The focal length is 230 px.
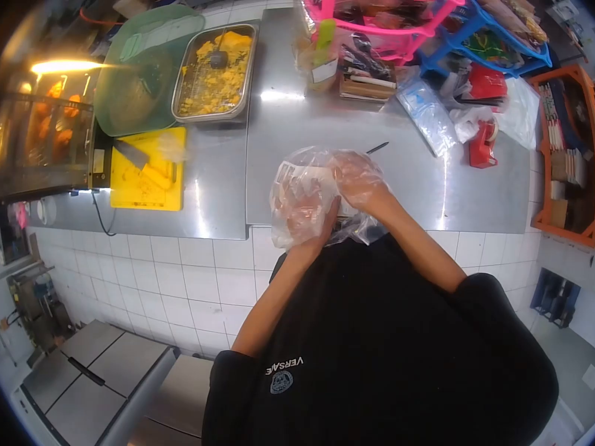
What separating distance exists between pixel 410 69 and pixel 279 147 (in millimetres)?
437

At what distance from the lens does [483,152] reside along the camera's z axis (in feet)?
1.529

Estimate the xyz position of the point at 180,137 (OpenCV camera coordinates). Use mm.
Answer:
(-344, -246, 566)

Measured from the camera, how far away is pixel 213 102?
0.522 m

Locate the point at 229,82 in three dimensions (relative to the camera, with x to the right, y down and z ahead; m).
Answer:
(-0.190, -0.380, 0.512)

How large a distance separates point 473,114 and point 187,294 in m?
2.005

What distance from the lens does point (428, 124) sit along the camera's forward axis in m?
0.506

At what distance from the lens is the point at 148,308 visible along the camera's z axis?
5.534ft

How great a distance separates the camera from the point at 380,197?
365 millimetres

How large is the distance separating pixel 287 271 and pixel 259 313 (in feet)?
0.322

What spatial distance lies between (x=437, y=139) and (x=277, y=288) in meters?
0.563

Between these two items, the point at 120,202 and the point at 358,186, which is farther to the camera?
the point at 120,202

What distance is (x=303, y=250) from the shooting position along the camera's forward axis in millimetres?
431

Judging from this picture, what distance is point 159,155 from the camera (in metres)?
0.573

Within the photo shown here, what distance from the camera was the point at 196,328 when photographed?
167.5 centimetres

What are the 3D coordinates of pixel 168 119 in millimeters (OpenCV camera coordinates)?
(-380, -300, 538)

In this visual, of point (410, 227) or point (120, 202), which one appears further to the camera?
point (120, 202)

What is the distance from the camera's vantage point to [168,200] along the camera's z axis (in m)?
0.616

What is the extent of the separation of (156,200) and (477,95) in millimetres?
989

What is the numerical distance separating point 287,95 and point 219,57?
22.2 cm
